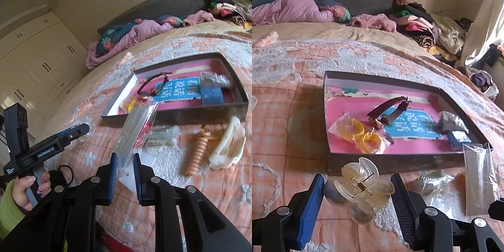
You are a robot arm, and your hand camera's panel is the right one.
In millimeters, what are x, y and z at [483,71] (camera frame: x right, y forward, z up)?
(1132, 1520, 590)

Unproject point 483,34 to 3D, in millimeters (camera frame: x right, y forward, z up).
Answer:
(1139, 1382, 973)

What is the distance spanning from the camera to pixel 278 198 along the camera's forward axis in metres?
0.149

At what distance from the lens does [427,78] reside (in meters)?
0.581

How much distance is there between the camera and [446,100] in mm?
417

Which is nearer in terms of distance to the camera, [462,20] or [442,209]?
[442,209]

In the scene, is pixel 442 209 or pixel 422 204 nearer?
pixel 422 204

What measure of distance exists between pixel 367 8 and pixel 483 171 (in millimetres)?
2057

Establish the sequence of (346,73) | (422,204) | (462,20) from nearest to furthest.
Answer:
(422,204)
(346,73)
(462,20)

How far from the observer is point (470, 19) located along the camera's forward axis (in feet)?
5.394

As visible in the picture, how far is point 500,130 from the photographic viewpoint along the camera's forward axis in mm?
442

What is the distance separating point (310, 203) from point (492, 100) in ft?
5.781

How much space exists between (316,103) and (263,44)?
471mm

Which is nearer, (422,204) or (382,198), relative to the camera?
(422,204)

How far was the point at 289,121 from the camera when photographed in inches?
9.54

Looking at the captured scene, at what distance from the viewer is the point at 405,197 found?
0.089 metres

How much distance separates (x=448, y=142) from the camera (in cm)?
30.9

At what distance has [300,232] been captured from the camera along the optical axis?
5.8cm

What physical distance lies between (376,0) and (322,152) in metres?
2.062

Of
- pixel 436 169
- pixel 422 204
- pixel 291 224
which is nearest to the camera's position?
pixel 291 224

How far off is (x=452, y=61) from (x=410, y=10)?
69.6cm

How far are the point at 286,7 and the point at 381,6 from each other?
113.5 cm

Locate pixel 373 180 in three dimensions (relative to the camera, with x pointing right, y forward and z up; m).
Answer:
(-0.002, 0.111, -0.036)
